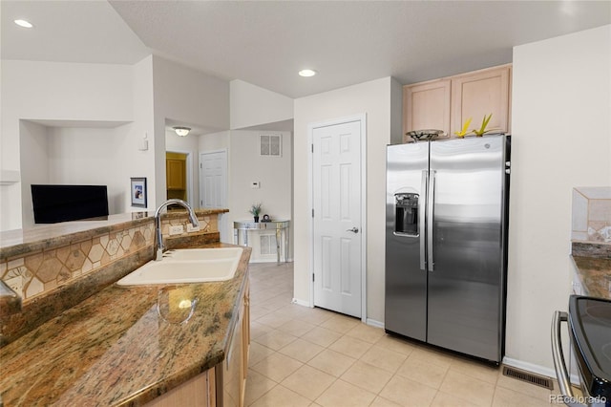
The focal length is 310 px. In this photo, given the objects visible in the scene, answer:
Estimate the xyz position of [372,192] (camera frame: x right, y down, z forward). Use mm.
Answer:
(661, -108, 3072)

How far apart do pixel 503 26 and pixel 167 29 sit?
2.18 metres

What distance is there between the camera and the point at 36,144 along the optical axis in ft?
14.5

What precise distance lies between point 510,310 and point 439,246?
690 millimetres

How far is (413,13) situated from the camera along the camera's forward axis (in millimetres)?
1881

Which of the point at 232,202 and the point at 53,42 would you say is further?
the point at 232,202

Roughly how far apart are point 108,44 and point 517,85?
430cm

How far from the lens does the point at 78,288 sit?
3.96 ft

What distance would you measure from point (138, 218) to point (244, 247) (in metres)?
0.80

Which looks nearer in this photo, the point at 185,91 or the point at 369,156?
the point at 369,156

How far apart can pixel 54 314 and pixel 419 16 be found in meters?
2.33

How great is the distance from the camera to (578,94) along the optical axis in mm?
2115

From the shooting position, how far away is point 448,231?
8.04 ft

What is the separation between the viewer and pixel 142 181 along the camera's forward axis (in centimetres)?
420

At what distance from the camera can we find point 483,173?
228 cm

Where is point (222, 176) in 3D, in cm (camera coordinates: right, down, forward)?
(-146, -48, 554)

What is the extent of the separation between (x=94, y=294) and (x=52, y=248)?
310 millimetres

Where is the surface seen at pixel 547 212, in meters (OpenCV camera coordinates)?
(1.73, 0.06, 2.24)

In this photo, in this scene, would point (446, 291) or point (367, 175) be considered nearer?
point (446, 291)

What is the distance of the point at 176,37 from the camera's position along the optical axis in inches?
84.7

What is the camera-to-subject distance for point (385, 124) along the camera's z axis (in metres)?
2.96

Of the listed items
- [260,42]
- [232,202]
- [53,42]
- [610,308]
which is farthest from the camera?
[232,202]

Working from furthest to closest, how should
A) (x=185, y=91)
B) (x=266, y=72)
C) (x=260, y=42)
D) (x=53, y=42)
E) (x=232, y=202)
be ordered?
1. (x=232, y=202)
2. (x=185, y=91)
3. (x=53, y=42)
4. (x=266, y=72)
5. (x=260, y=42)
